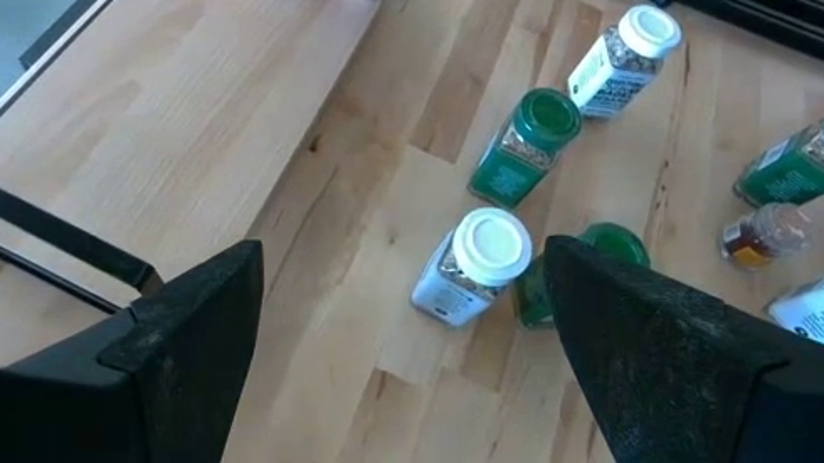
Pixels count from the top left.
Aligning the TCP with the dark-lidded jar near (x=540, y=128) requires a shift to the right.
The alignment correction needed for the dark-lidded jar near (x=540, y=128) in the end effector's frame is 0.118 metres to the right and 0.046 metres down.
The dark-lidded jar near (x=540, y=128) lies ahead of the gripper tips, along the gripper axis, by 0.256 metres.
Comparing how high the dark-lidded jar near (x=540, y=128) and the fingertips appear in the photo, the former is higher.
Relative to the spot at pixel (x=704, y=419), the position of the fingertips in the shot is higher.
